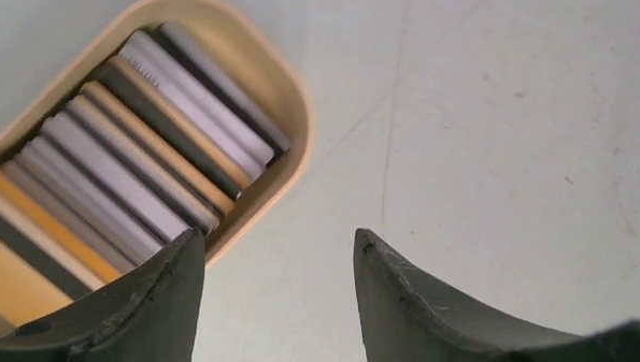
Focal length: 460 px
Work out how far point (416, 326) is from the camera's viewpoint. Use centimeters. 7.9
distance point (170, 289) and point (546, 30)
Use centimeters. 27.0
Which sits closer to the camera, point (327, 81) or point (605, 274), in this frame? point (327, 81)
